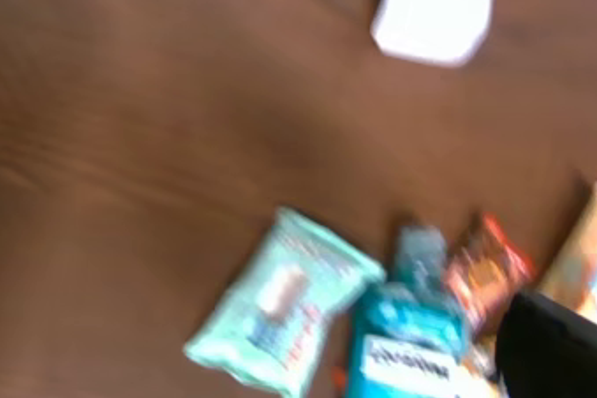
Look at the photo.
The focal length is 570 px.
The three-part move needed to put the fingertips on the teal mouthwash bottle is 12.3 centimetres to the right, 20.7 centimetres down and 20.1 centimetres forward.
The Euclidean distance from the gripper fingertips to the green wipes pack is 30.6 centimetres.
